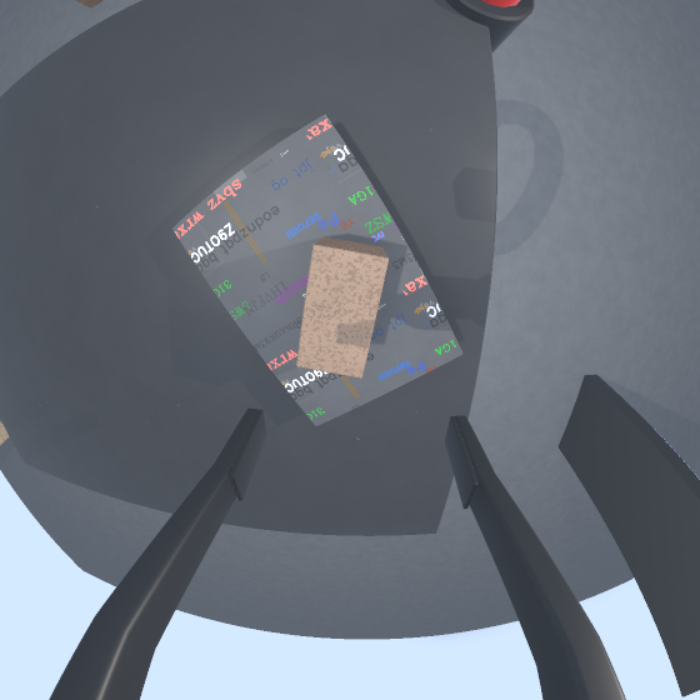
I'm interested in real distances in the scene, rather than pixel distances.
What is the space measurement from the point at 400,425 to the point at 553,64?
1.439 m

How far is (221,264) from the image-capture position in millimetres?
239

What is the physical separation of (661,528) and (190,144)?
1.527 metres

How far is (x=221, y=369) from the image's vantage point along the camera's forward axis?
316 millimetres

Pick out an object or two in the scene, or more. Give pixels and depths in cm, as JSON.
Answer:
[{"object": "book", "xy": [273, 258], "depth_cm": 23.6}, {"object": "box", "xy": [340, 305], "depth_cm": 18.9}]

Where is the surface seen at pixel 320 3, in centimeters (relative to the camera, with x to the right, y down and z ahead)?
(-2.6, -30.7, 16.3)

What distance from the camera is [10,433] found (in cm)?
41.9

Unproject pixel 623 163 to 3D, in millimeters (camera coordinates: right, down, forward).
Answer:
(1148, -786, 834)

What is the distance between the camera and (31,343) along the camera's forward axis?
0.316 meters

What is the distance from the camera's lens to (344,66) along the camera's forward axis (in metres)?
0.195

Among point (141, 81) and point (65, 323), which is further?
point (65, 323)

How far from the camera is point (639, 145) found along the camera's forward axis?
2.561 feet

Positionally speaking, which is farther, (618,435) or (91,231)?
(618,435)

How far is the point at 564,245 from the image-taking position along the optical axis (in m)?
1.017

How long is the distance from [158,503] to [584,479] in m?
1.646

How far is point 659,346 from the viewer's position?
1.164 meters

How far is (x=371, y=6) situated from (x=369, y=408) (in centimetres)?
39.6

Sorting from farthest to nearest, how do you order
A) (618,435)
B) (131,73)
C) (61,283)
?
(618,435) > (61,283) > (131,73)
